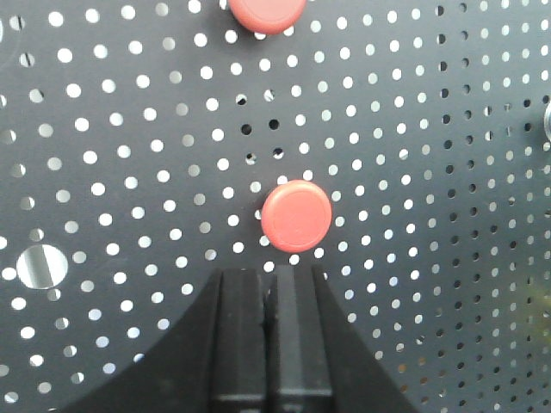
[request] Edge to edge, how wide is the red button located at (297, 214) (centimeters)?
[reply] Best guess: 4.0 cm.
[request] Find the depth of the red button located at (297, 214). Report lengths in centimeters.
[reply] I'd estimate 23.1 cm.
